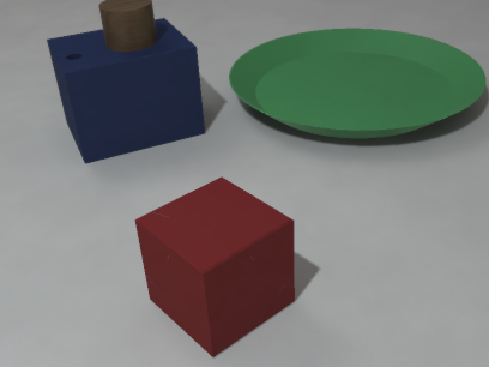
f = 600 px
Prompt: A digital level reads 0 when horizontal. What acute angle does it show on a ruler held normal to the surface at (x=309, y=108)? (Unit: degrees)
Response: 90

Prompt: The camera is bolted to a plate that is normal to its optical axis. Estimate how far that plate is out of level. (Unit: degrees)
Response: 57

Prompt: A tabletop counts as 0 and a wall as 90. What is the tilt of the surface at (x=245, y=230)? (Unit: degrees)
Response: 0

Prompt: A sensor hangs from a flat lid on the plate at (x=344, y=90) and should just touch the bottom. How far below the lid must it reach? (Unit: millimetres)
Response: 14

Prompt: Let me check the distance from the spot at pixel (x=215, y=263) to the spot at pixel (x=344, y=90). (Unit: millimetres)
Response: 249

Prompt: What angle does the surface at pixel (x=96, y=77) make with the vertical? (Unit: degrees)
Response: 0

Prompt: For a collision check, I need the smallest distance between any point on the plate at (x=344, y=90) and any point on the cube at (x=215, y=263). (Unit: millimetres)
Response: 107

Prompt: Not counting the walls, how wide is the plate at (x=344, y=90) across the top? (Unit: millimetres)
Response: 175

